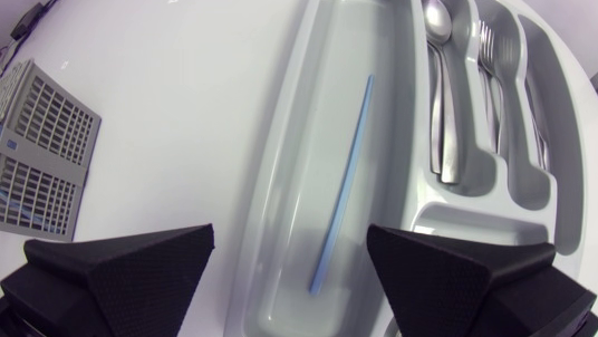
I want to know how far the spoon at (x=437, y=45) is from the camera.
204 millimeters.
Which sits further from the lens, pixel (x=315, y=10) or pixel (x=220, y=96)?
Pixel (x=220, y=96).
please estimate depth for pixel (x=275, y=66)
215 millimeters.
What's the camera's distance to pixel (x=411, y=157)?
136 millimeters.
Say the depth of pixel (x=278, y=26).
231 millimeters.
